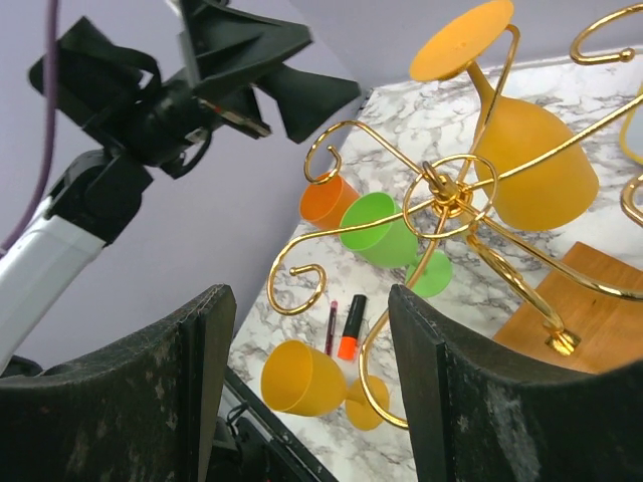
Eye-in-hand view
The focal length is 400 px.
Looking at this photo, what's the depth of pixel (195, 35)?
10.5 inches.

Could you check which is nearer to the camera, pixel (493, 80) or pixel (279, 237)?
Pixel (493, 80).

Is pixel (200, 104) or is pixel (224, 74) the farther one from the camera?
Pixel (200, 104).

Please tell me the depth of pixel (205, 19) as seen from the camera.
10.8 inches.

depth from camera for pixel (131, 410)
2.8 inches.

